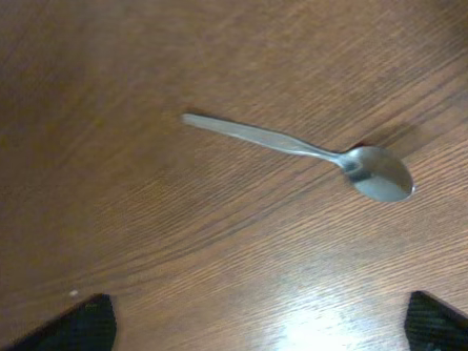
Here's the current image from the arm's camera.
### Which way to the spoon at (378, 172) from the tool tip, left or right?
Hmm, right.

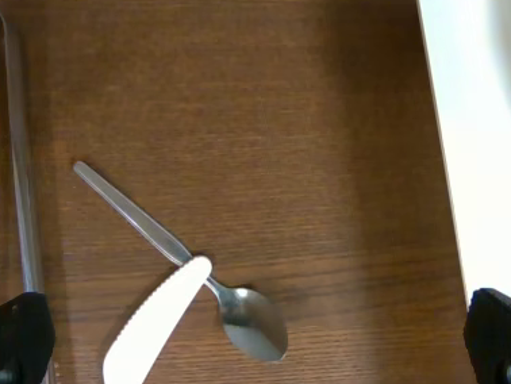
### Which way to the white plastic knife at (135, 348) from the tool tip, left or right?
Hmm, left.

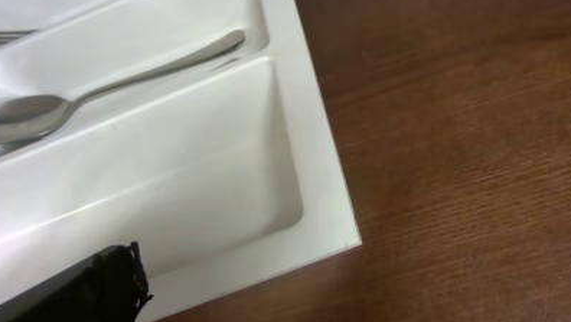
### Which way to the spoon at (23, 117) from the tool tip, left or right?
Hmm, left.

